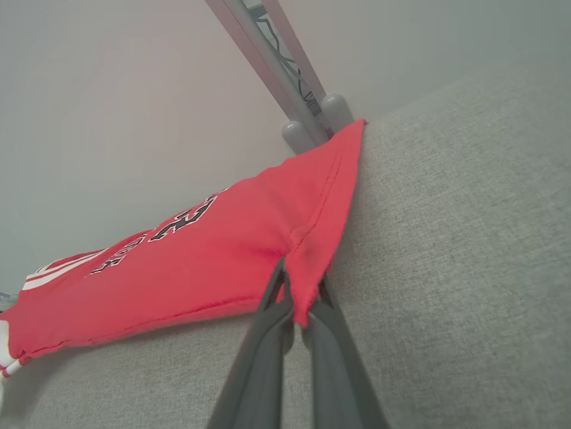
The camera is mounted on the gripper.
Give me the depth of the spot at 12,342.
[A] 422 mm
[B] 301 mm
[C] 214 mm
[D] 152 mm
[C] 214 mm
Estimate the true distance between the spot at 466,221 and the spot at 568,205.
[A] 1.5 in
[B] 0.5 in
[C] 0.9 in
[A] 1.5 in
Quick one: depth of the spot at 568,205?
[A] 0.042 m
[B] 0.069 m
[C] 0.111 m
[C] 0.111 m
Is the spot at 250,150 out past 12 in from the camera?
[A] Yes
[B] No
[A] Yes
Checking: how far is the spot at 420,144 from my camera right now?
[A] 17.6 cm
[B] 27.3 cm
[A] 17.6 cm
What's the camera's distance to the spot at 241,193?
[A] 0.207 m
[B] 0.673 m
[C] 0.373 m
[A] 0.207 m
